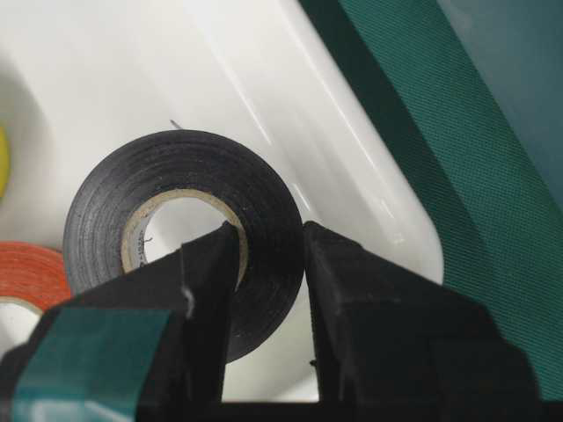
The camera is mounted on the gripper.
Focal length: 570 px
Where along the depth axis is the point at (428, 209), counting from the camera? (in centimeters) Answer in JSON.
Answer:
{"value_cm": 24.2}
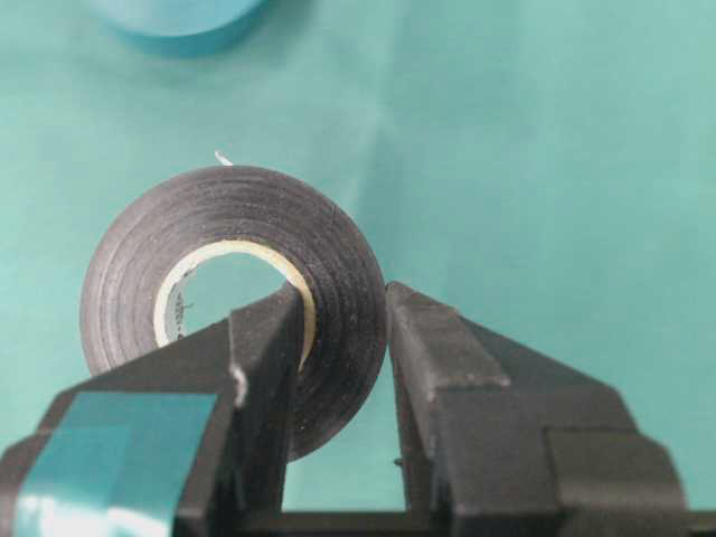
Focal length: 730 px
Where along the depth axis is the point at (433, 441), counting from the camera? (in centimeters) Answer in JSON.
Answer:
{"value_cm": 9.2}
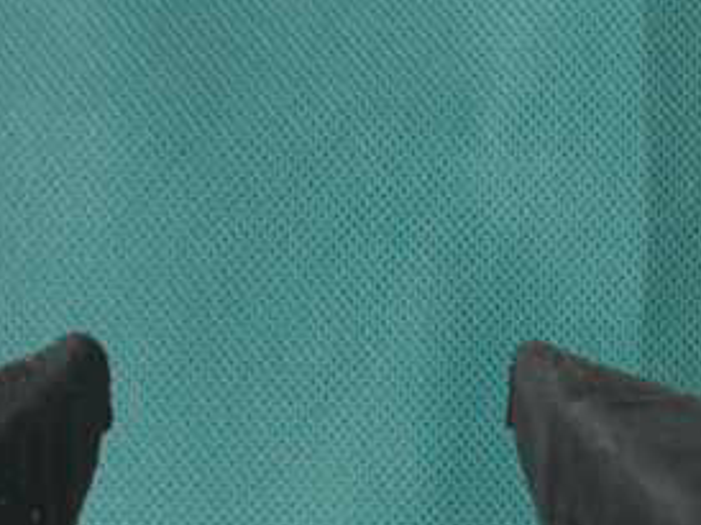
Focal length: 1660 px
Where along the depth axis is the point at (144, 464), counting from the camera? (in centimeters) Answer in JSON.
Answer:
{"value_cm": 23.5}
